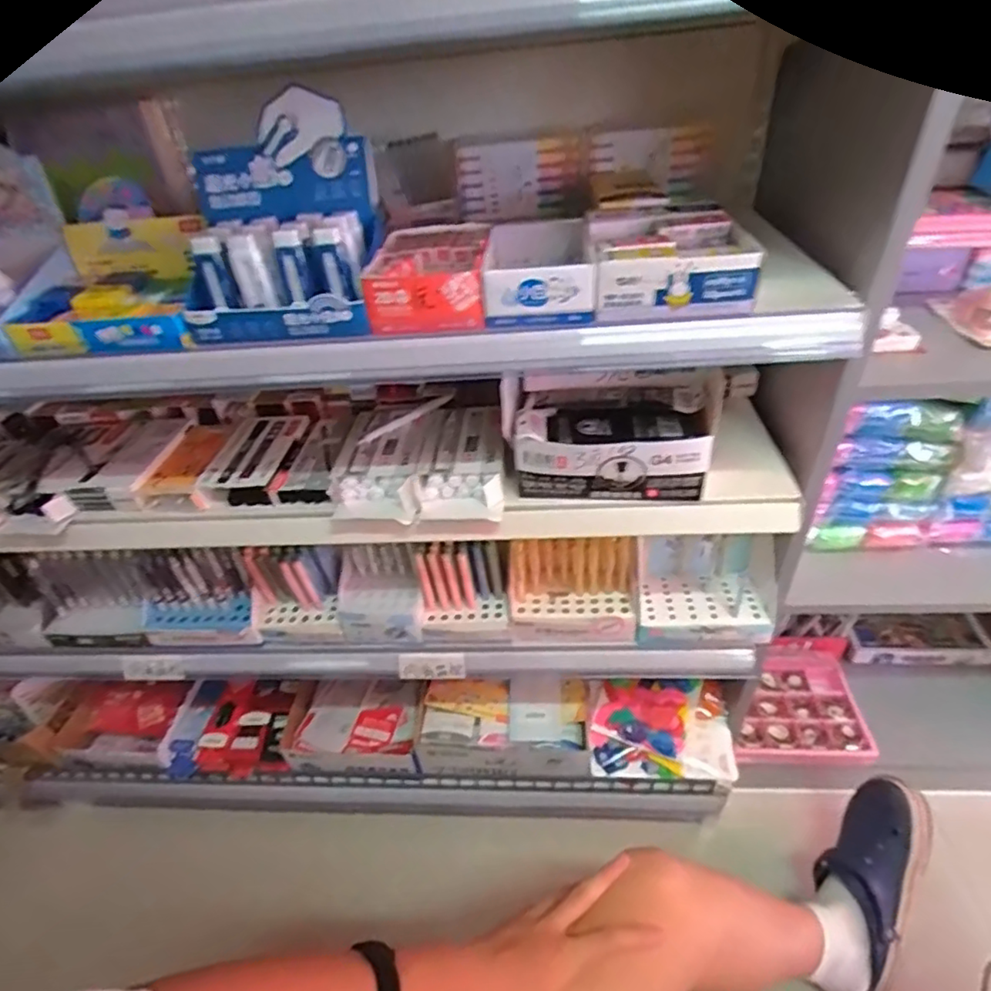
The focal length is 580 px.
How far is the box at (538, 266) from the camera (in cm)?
52.5
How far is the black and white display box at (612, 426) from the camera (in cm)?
61.4
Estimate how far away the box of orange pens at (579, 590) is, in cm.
74.7
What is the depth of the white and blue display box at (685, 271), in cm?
52.5
